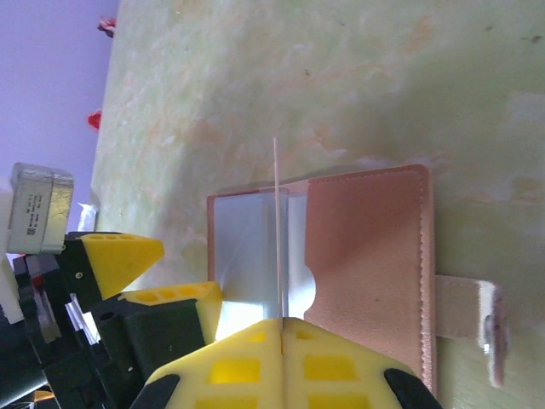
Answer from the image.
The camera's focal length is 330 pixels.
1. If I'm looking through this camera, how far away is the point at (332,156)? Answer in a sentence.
The point at (332,156) has a depth from the camera of 0.170 meters.
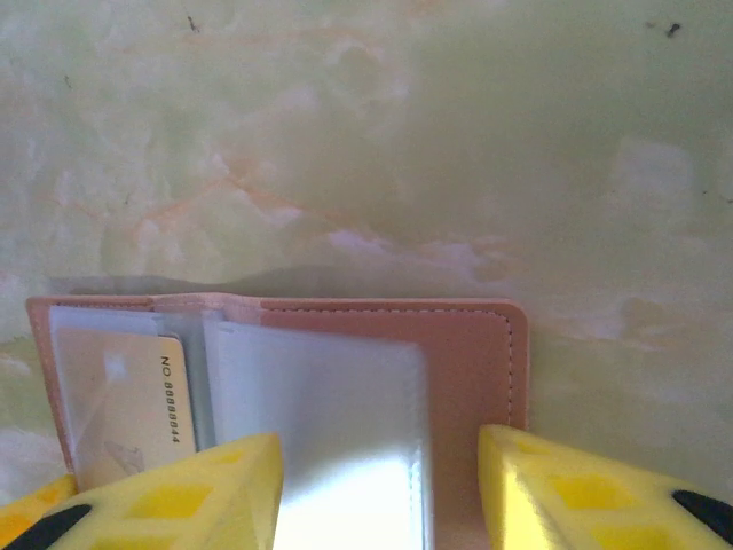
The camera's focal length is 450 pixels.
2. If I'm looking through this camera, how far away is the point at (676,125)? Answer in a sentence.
The point at (676,125) has a depth from the camera of 0.075 meters.
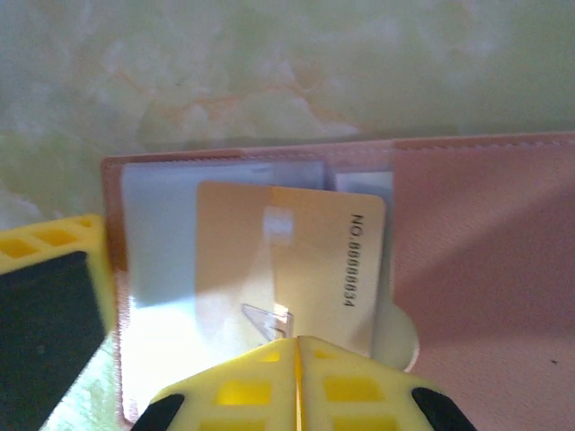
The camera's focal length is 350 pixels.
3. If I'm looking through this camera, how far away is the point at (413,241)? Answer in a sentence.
The point at (413,241) has a depth from the camera of 0.094 meters.
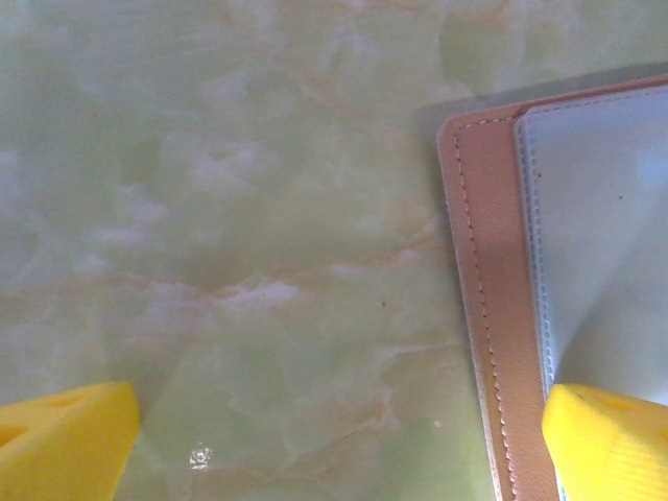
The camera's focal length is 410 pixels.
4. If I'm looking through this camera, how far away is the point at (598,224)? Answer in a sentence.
The point at (598,224) has a depth from the camera of 0.092 meters.
